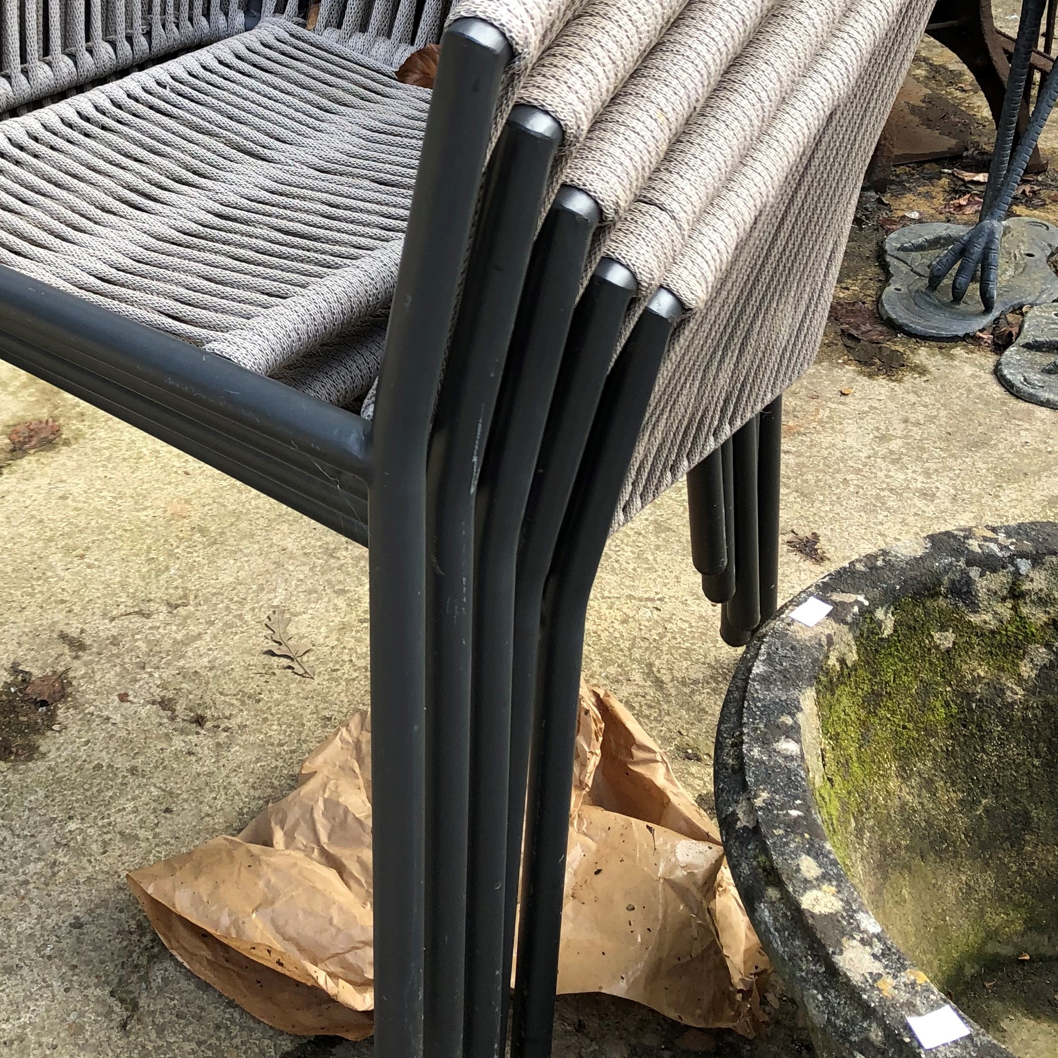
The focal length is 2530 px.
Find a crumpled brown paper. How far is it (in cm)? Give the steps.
Location: (322, 892)
Endpoints: (137, 897), (733, 887)
Apparent size = √((733 - 137)² + (897 - 887)²) = 596 px
True size ≈ 38.9 cm
Depth = focal length · true size / apparent size = 2530 · 38.9 / 596 = 165.1 cm
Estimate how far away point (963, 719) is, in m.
1.570
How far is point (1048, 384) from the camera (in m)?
2.444
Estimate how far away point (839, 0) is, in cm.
134.9
